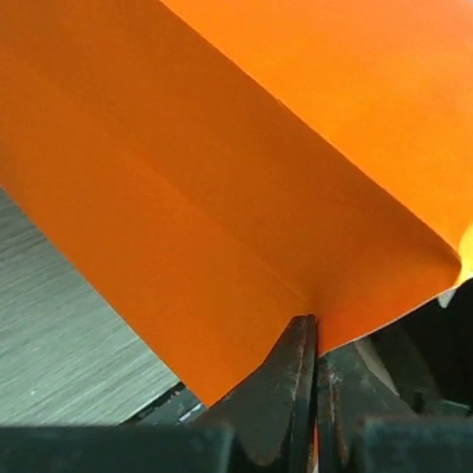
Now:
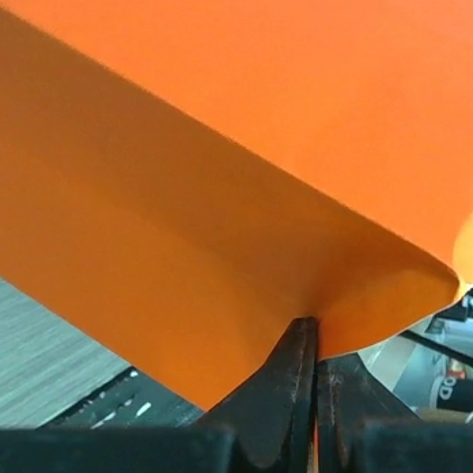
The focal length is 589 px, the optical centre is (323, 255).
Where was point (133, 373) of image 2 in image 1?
hidden
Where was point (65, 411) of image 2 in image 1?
[154, 401]
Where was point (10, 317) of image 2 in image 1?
[97, 309]
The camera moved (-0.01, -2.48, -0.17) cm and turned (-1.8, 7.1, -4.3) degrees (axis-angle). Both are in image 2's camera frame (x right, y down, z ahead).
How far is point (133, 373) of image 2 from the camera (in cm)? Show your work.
In image 1: hidden, so can't triangulate
Estimated depth ~ 40.7 cm
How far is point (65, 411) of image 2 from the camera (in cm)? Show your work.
In image 1: (154, 401)
Lens distortion: small
Without the rotation = (154, 401) rotated by (1.8, -7.1, 4.3) degrees = (63, 371)
Disparity in y = 371 - 411 = -40 px
Pixels from centre = 371 - 255 = 116 px
Depth = (focal length * move down - pixels from centre * move ahead) / disparity = (589 * (-2.48) - 116 * (-0.17)) / (-40) = (-1460.72 - (-19.72)) / (-40) = -1441 / (-40) = 36.0 cm
